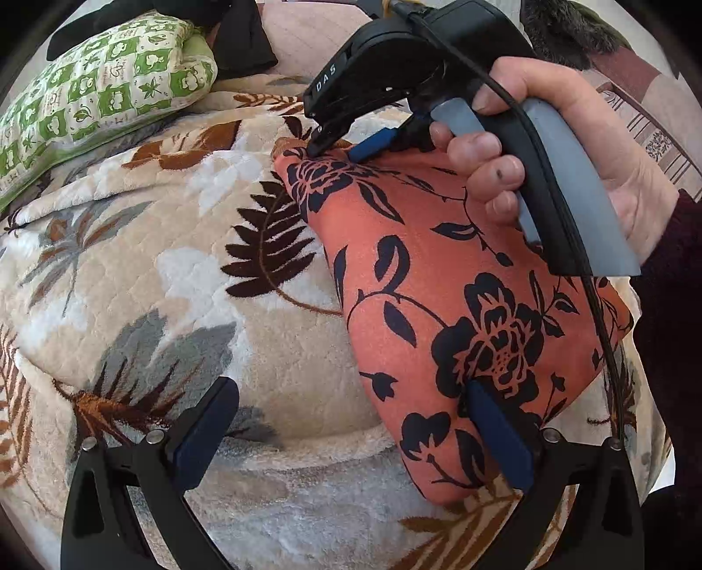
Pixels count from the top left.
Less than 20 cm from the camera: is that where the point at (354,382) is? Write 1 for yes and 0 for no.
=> 1
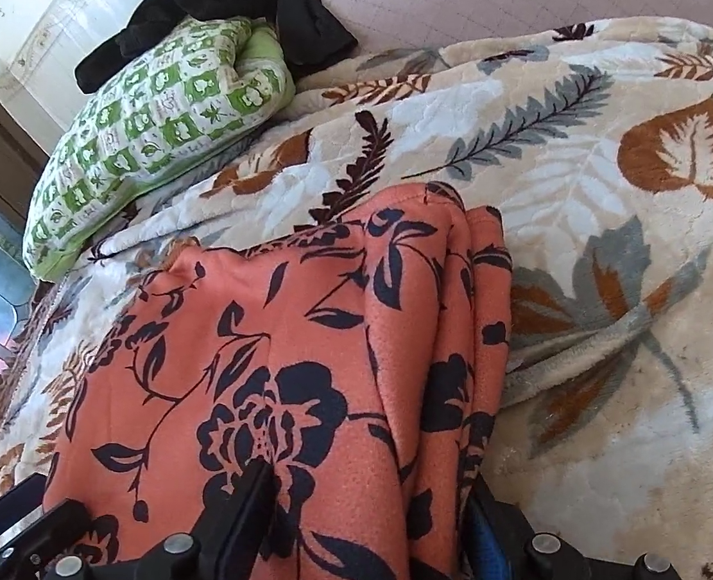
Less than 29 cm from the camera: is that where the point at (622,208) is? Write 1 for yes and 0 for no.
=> 1
